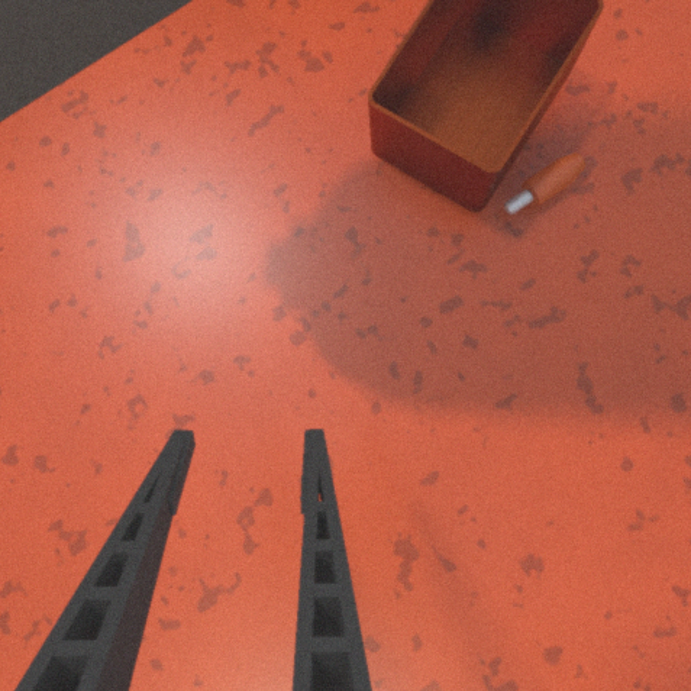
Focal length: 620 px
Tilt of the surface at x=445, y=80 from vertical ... 90 degrees
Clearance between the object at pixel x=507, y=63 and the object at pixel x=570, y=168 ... 0.006 m
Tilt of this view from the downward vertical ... 8 degrees
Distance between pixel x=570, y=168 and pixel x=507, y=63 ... 0.055 m
